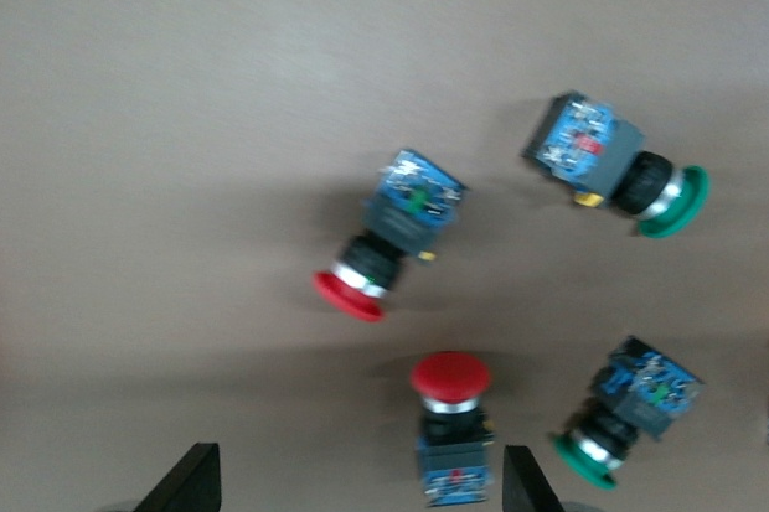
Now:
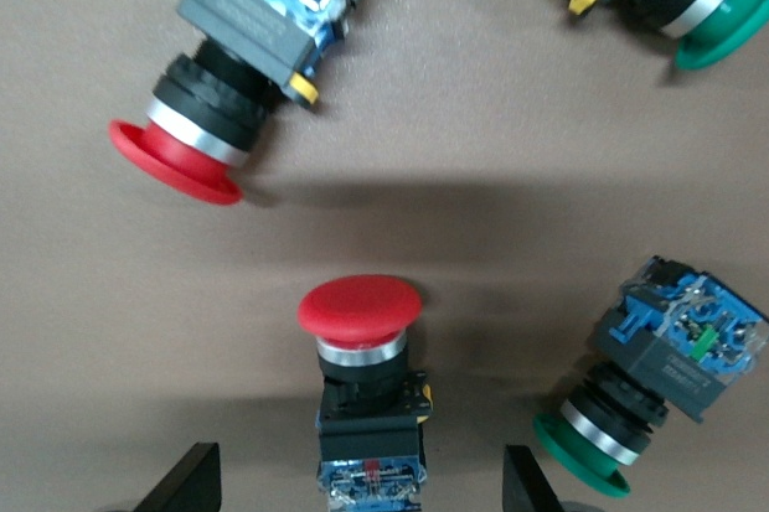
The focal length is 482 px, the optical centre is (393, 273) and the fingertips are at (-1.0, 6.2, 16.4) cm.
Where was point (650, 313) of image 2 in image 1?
[626, 375]
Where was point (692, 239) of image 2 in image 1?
[654, 323]
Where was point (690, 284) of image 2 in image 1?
[650, 358]
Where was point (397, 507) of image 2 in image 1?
[471, 499]
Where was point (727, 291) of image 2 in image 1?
[672, 364]
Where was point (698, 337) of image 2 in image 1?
[655, 390]
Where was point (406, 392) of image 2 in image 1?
[478, 426]
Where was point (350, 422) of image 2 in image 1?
[444, 446]
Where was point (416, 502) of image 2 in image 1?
[483, 495]
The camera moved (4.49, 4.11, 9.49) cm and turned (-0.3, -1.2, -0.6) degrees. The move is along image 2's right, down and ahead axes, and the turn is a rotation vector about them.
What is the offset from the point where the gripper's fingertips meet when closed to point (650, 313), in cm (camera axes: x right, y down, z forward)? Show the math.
Match in image 1: (626, 375)
Lens distortion: small
Without the rotation = (626, 375) rotated by (0.3, 1.2, 0.6) degrees = (637, 376)
Shift in y = 376 − 313 = 63 px
Pixels from centre = 376 − 273 = 103 px
Depth = (focal length × move down − pixels from centre × move ahead) / shift = (482 × 4.11 − 103 × 9.49) / 63 = (1981.02 − 977.47) / 63 = 1003.55 / 63 = 15.9 cm
Right of the camera = (x − centre x) × depth / focal length = (650 − 393) × 15.9 / 482 = 8.5 cm
Down from the camera = (y − centre y) × depth / focal length = (313 − 273) × 15.9 / 482 = 1.3 cm
From the fingertips = (right, down, depth) − fingertips = (8.5, 1.3, 15.9) − (-1.0, 6.2, 16.4) = (9.5, -4.9, -0.5) cm
Between the fingers? no
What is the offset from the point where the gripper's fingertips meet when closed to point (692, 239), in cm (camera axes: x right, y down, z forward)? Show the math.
Match in image 1: (654, 323)
Lens distortion: small
Without the rotation = (654, 323) rotated by (0.3, 1.2, 0.6) degrees = (667, 324)
Shift in y = 324 − 239 = 85 px
Pixels from centre = 324 − 273 = 51 px
Depth = (focal length × move down − pixels from centre × move ahead) / shift = (482 × 4.11 − 51 × 9.49) / 85 = (1981.02 − 483.99) / 85 = 1497.03 / 85 = 17.6 cm
Right of the camera ≈ 11.1 cm
Down from the camera ≈ -1.2 cm
From the fingertips = (right, down, depth) − fingertips = (11.1, -1.2, 17.6) − (-1.0, 6.2, 16.4) = (12.1, -7.4, 1.2) cm
Between the fingers? no
